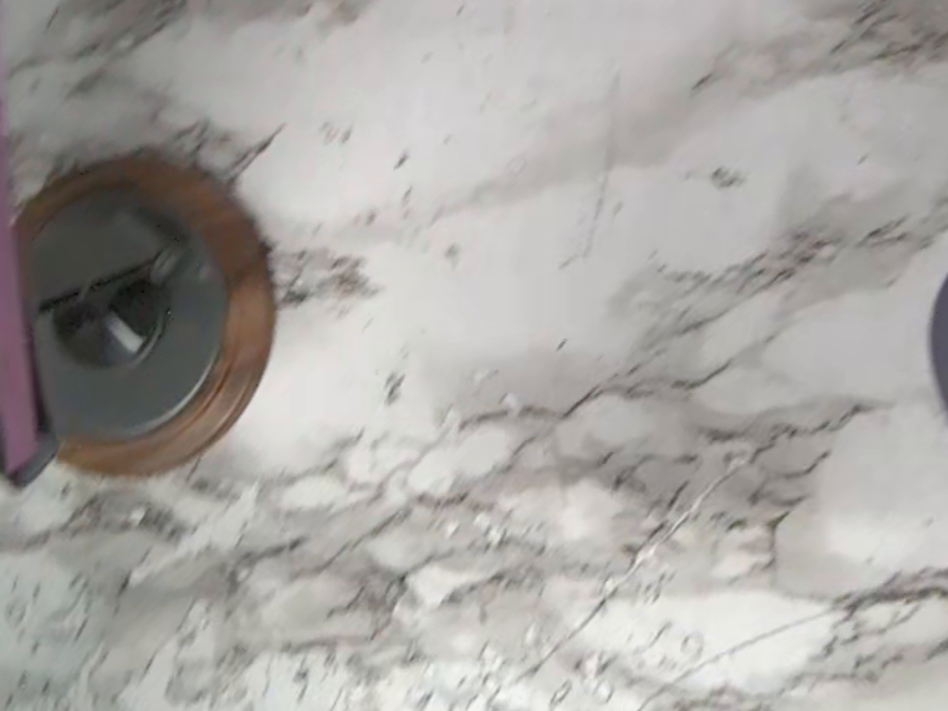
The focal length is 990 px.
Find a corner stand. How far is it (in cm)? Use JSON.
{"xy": [144, 258], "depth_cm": 29.3}
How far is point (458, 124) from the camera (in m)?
0.31
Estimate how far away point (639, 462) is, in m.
0.29
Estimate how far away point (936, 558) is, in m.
0.28
